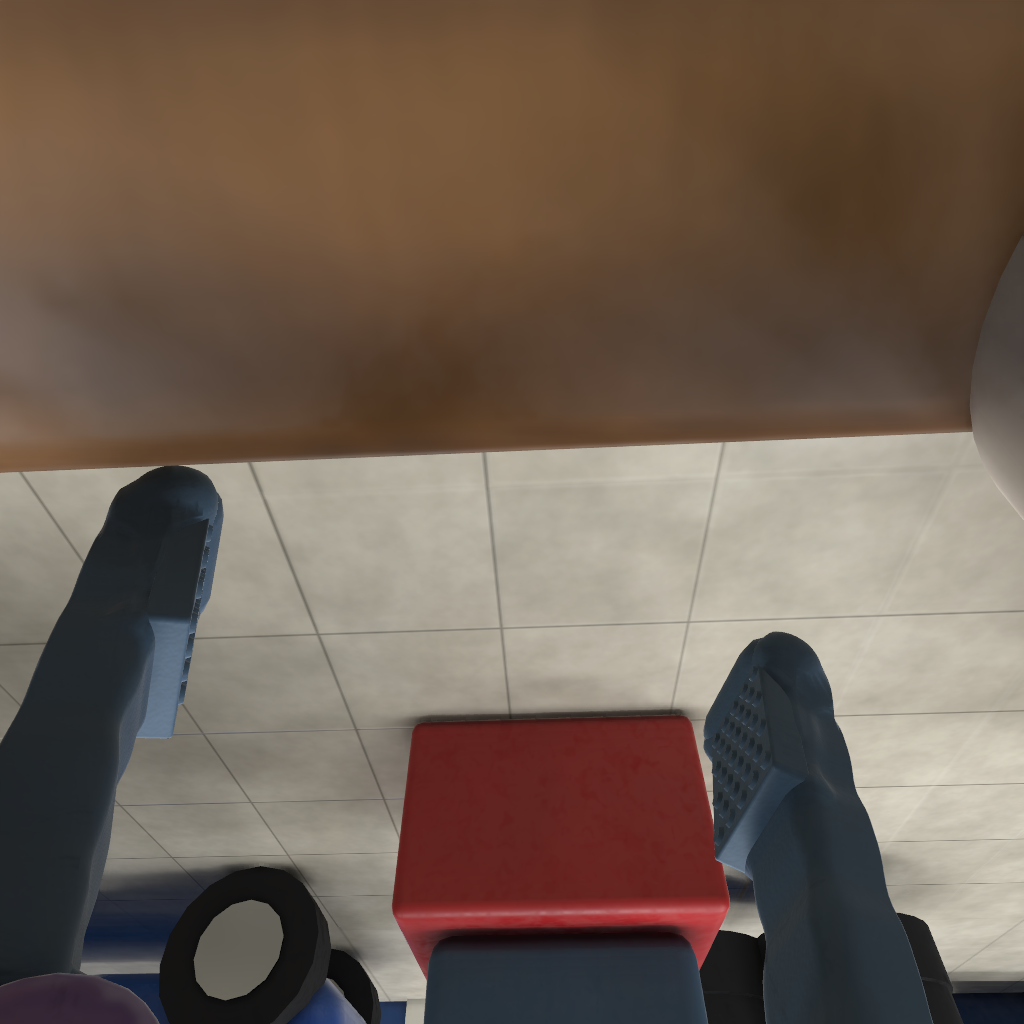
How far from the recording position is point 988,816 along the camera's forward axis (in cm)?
210.7

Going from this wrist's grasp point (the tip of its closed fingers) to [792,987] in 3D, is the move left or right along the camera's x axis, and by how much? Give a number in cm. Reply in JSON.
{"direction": "right", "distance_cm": 3.9}

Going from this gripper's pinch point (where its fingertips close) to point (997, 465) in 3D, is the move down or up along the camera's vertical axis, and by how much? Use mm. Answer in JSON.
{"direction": "up", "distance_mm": 25}

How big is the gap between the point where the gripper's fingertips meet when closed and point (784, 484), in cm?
116.5

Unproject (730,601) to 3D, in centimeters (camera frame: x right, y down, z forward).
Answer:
(45.1, 18.5, 140.7)

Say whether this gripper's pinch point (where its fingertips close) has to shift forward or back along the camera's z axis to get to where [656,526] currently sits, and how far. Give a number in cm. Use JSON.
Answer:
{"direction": "forward", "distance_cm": 112.7}

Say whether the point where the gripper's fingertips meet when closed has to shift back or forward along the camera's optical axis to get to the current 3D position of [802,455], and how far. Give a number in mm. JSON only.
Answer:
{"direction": "forward", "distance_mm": 1015}

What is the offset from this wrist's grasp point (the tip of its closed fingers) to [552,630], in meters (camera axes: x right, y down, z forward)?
(0.093, 0.236, 1.338)

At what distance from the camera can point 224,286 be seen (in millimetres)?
61

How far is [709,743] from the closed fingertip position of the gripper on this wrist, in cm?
5.2

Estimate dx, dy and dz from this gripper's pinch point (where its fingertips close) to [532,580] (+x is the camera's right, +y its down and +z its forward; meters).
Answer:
(0.047, 0.117, 1.228)

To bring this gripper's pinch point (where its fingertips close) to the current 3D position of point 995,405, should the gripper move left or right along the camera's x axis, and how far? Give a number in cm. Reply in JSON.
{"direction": "right", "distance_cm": 5.1}

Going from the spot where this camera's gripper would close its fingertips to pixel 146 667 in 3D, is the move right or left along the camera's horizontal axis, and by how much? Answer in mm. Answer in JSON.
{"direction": "left", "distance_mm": 41}

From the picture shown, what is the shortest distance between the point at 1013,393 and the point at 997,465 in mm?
11

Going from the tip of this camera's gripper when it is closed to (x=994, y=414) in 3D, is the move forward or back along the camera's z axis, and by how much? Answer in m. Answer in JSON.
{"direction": "back", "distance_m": 0.069}

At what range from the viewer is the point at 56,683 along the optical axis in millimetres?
76

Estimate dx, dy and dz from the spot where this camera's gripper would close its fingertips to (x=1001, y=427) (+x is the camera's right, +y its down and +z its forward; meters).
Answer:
(0.052, -0.028, -0.070)

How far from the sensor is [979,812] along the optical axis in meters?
2.088
